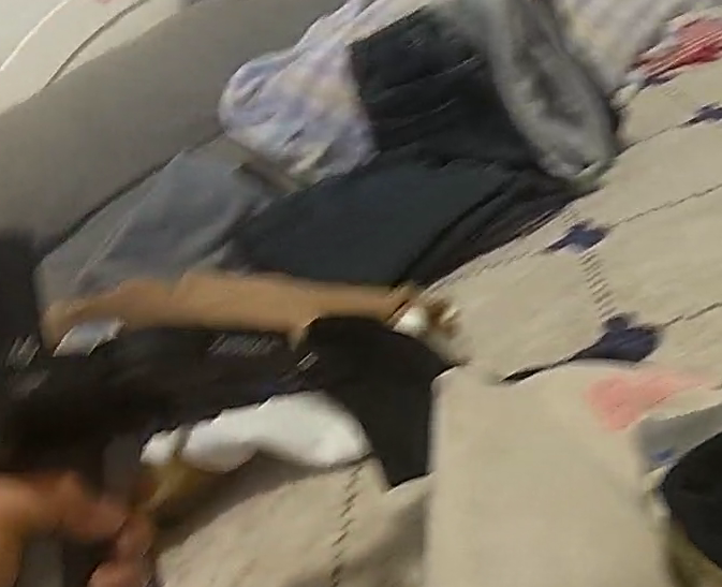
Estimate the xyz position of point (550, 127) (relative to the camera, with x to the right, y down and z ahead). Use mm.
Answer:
(191, -177, 801)

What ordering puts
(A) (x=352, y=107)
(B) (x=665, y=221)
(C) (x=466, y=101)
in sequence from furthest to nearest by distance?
1. (A) (x=352, y=107)
2. (C) (x=466, y=101)
3. (B) (x=665, y=221)

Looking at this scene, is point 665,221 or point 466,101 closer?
point 665,221

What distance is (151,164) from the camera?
0.97 m

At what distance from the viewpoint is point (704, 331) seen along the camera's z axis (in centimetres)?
47.7

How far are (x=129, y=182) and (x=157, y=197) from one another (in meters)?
0.15

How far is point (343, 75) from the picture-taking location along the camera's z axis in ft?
3.33

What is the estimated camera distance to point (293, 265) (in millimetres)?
774

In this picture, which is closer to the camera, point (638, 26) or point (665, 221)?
point (665, 221)

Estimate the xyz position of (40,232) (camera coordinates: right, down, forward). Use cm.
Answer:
(-37.5, -8.4, 88.9)

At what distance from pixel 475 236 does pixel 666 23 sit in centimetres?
60.5

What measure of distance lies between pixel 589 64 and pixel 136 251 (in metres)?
0.53

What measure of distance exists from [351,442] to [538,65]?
463 millimetres

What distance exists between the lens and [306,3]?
1133mm

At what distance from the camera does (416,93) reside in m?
0.85

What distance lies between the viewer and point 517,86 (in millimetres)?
788

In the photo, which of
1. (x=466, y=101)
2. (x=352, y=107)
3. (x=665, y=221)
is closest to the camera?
(x=665, y=221)

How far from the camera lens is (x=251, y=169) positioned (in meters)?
0.89

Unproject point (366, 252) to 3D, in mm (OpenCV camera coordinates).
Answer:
(5, -39, 770)

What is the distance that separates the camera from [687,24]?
112.3 cm

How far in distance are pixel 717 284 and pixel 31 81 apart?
3.138 feet

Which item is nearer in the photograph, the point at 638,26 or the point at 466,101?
the point at 466,101

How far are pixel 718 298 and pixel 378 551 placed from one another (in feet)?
0.92
